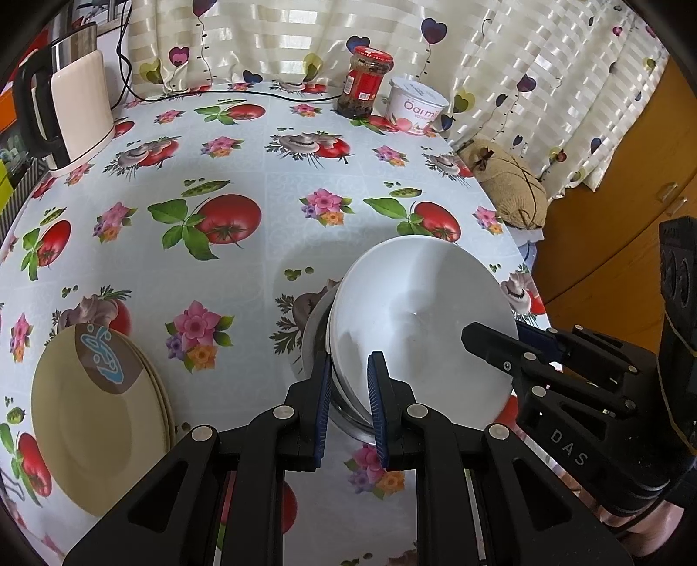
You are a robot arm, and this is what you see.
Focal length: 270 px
In the real scene, the red-lidded jar seen at 363,83 and the white yoghurt tub seen at 416,106 are separated by 3.9in, point to point.
Of the worktop seen at 261,173 and the white yoghurt tub seen at 416,106, the camera is farther from the white yoghurt tub.
Between the spot at pixel 168,368 and the spot at pixel 503,207, the distance is 26.8in.
The large white bowl seen at 417,322 appears at a camera distance of 7.0in.
In camera coordinates, the red-lidded jar seen at 363,83 has a depth of 13.2in.
The spot at pixel 160,348 has a depth from the camera of 6.7in.
